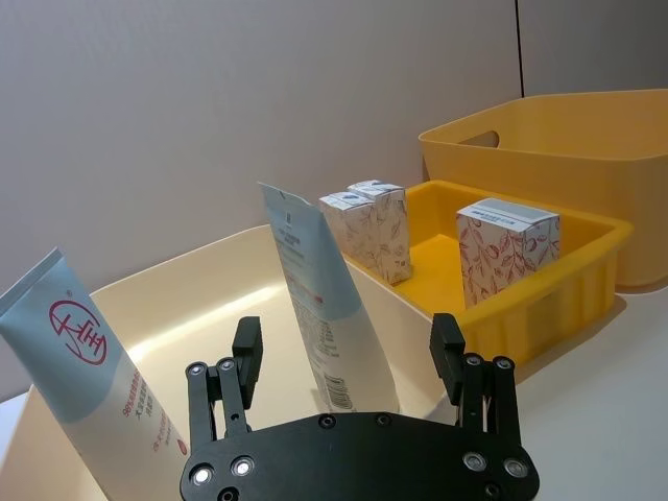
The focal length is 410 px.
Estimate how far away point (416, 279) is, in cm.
43.3
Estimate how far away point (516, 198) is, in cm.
38.7
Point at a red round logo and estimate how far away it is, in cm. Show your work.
Position in the image: (73, 320)
Endpoints: (53, 304), (105, 355)
Apparent size = sqrt((105 - 53)**2 + (355 - 304)**2) = 73 px
Actual size ~ 3.7 cm
Depth = focal length * actual size / apparent size = 410 * 3.7 / 73 = 20.8 cm
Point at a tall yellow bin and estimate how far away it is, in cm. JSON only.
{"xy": [557, 166], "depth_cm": 33.0}
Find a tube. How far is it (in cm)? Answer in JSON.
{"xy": [102, 404], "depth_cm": 19.4}
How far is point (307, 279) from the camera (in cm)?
21.0
